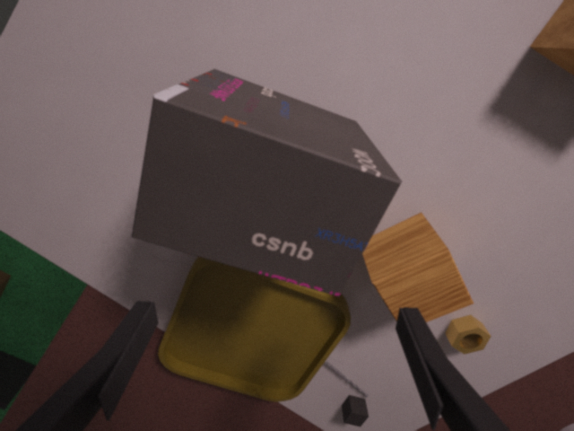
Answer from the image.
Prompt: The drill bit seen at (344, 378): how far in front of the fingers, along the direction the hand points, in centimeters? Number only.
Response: 9.6

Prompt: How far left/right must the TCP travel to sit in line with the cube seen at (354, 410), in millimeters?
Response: right by 63

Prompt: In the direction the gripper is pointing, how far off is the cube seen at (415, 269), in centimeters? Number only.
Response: 4.8

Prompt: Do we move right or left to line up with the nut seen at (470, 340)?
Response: right

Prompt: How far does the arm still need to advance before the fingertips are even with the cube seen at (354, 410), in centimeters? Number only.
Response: 8.6

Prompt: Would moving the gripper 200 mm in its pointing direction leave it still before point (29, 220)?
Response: no

